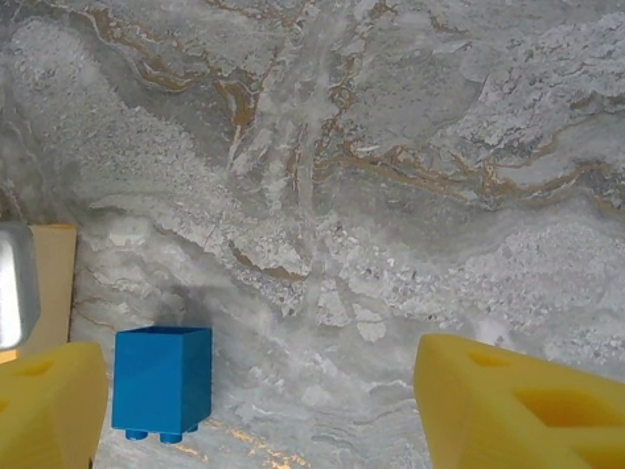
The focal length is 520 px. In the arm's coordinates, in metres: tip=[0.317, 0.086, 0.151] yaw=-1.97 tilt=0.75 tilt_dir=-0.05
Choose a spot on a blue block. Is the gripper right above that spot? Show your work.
Blue block: at (163, 363)
Spot straight below the gripper: (357, 327)
Offset right in the image ≈ -0.075 m
Offset up in the image ≈ -0.012 m
Image right, in the arm's axes = (cos(yaw), sin(yaw)) = (cos(-1.97), sin(-1.97)) = (-0.389, -0.921)
Image up, in the arm's axes = (-sin(yaw), cos(yaw)) = (0.921, -0.389)
Move = offset right × image right + offset up × image up = -0.075 × (-0.389, -0.921) + (-0.012) × (0.921, -0.389) = (0.018, 0.074) m
New position = tip + move = (0.317, 0.086) + (0.018, 0.074) = (0.335, 0.160) m
Length of the move = √(0.018² + 0.074²) = 0.076 m
Lined up (within 0.02 m)? 0.076 ≥ 0.02, so no
